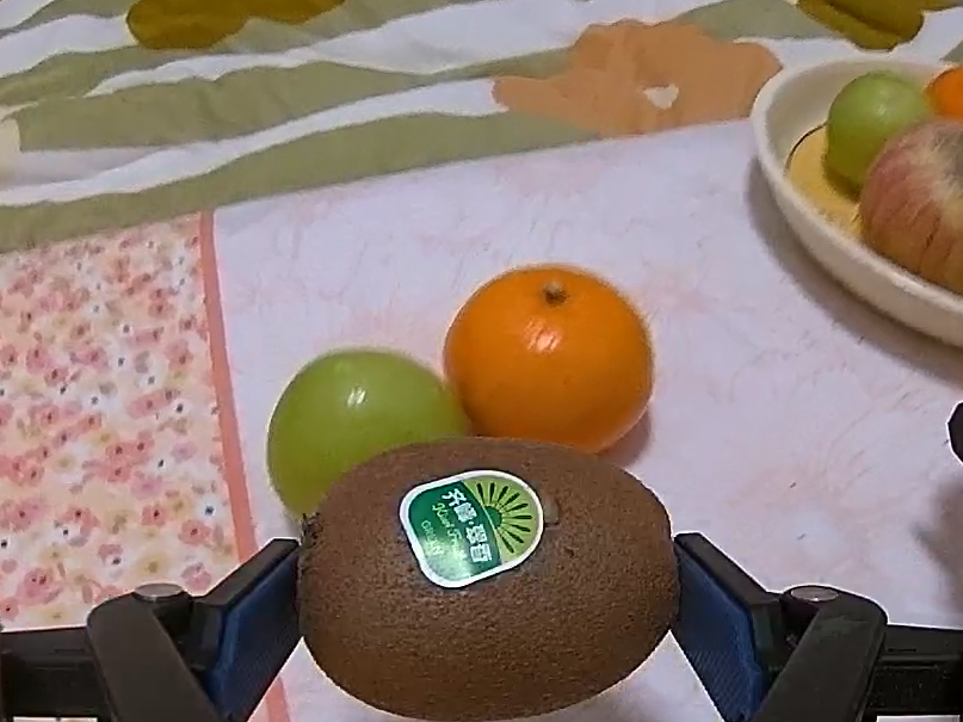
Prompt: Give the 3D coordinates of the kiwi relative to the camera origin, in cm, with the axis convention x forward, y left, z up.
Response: (12.2, -0.5, -3.6)

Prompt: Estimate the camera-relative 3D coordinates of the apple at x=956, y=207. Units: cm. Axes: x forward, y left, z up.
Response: (26.1, -15.3, 4.8)

